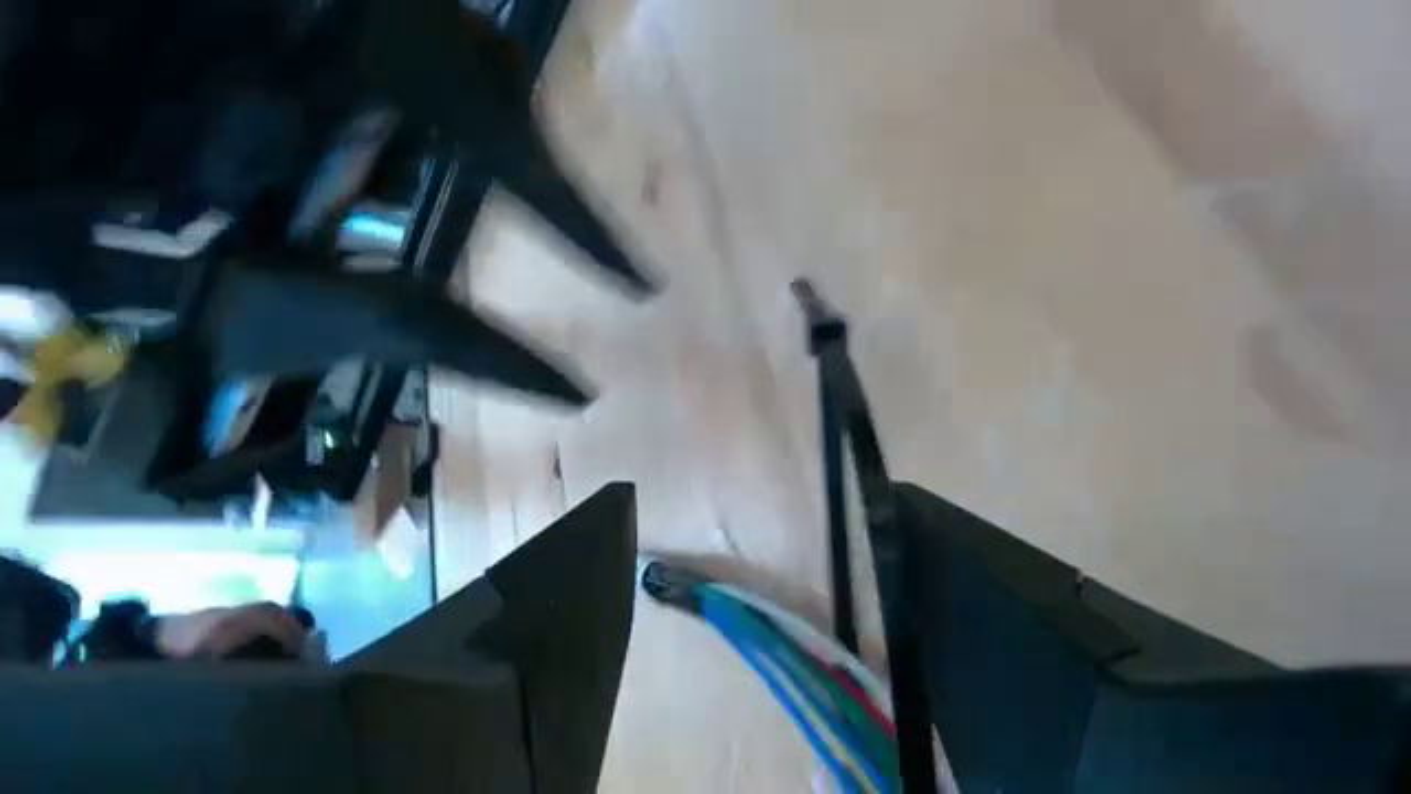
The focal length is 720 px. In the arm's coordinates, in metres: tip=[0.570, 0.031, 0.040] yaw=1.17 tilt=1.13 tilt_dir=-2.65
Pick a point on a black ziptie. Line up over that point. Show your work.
Black ziptie: pixel (841, 497)
Spot straight below the gripper: (946, 526)
Gap right in the picture ≈ -0.026 m
Gap up in the picture ≈ 0.008 m
Picture right, in the arm's axes = (cos(yaw), sin(yaw)) = (cos(1.17), sin(1.17)) = (0.390, 0.921)
Picture up, in the arm's axes = (-sin(yaw), cos(yaw)) = (-0.921, 0.390)
Move = gap right × picture right + gap up × picture up = -0.026 × (0.390, 0.921) + 0.008 × (-0.921, 0.390) = (-0.018, -0.021) m
New position = tip + move = (0.570, 0.031) + (-0.018, -0.021) = (0.552, 0.010) m
Length of the move = √((-0.018)² + (-0.021)²) = 0.028 m
Lined up to begin with (within 0.02 m)? 0.028 ≥ 0.02, so no
